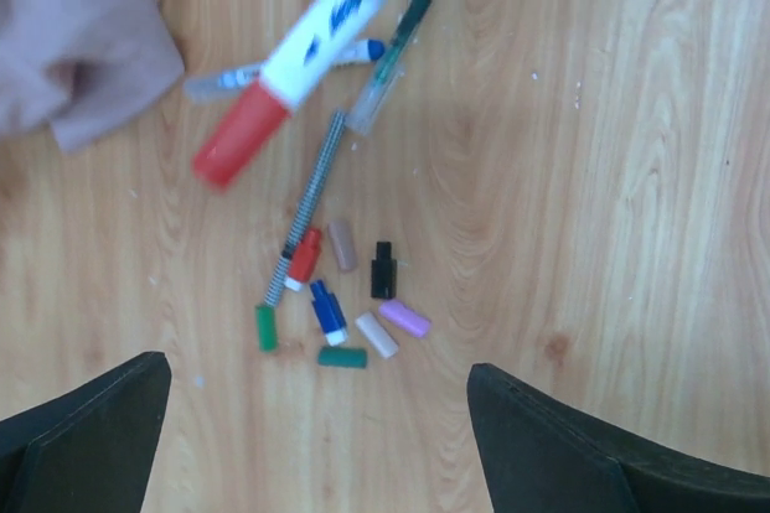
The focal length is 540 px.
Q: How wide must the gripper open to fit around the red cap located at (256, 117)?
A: ~1.2 centimeters.
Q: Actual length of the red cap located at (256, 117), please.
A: ~3.0 centimeters.
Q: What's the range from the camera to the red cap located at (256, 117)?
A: ~14.2 centimeters.
